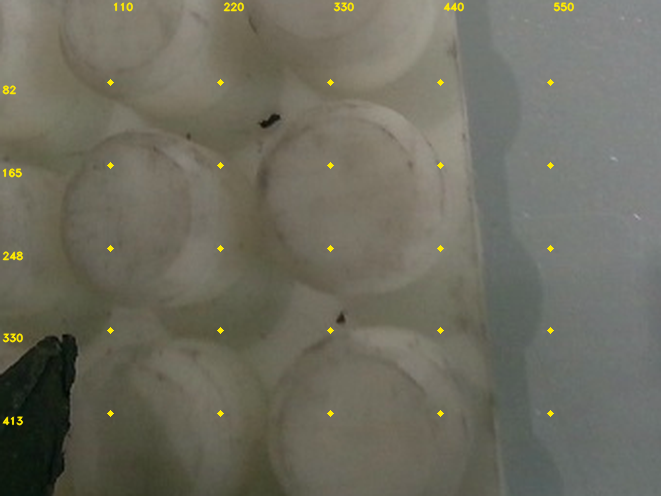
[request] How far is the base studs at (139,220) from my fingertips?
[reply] 0.036 metres
